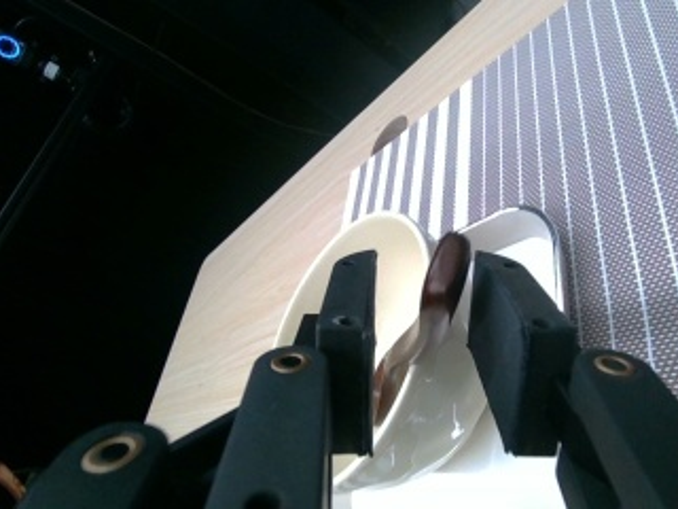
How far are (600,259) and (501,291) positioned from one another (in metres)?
0.12

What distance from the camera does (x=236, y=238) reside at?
0.73 metres

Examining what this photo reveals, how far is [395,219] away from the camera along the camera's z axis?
0.20 meters

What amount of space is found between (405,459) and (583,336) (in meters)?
0.09

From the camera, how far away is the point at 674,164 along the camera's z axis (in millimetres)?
171

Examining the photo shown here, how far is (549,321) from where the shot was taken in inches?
2.89

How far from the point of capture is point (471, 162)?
28.7cm

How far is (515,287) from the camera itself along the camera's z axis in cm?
8.5

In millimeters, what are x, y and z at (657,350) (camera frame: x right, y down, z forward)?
(110, 33, 149)

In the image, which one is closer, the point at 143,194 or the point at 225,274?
the point at 225,274

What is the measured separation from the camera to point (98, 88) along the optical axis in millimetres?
1405

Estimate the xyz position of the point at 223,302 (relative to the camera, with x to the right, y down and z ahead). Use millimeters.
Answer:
(-154, 65, 638)

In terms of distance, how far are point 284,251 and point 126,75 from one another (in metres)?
1.28

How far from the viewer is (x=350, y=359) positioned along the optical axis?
0.08 meters

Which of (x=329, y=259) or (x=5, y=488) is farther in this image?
(x=5, y=488)

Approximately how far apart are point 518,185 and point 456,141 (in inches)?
3.25

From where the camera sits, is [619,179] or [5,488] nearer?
[619,179]

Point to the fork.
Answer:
[450, 268]
